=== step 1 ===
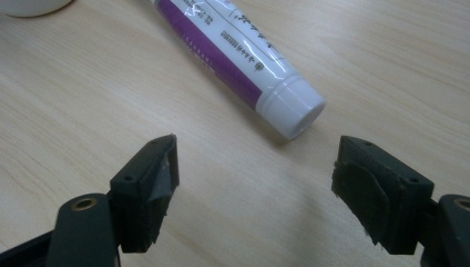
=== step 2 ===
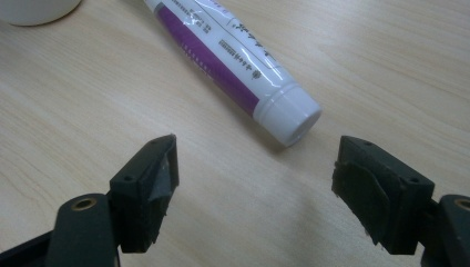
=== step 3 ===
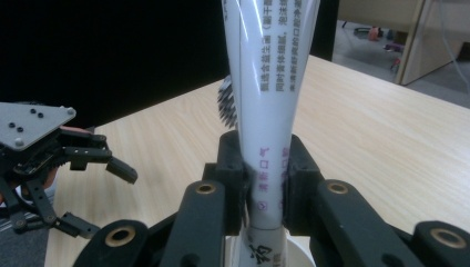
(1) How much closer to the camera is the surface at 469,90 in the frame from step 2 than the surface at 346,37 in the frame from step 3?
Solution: 95.0 inches
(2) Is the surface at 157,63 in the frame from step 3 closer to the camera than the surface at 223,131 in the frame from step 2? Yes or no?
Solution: no
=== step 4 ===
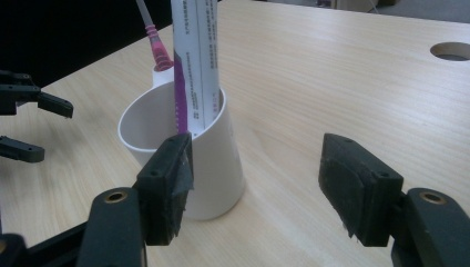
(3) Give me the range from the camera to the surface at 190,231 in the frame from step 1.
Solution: 4.5 inches
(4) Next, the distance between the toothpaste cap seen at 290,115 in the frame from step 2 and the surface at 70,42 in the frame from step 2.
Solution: 6.7 inches
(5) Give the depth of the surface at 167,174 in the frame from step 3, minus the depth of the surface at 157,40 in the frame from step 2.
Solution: 6.9 inches
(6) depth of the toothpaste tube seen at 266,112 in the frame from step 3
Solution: 2.8 inches
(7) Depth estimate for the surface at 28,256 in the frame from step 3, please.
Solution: 41.8 inches
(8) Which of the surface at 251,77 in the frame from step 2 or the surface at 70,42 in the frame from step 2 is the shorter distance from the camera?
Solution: the surface at 251,77 in the frame from step 2
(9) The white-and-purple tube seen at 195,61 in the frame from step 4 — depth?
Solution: 6.2 inches
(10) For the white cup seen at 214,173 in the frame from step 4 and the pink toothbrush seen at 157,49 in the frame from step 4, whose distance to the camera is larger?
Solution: the pink toothbrush
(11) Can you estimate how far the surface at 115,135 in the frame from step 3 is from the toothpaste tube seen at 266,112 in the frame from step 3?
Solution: 17.5 inches
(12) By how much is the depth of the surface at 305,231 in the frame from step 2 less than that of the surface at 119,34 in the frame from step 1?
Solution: 2.2 inches
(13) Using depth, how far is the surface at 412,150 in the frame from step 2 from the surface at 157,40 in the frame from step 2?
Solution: 7.1 inches
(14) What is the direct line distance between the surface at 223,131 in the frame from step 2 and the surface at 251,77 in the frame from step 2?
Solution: 1.4 inches
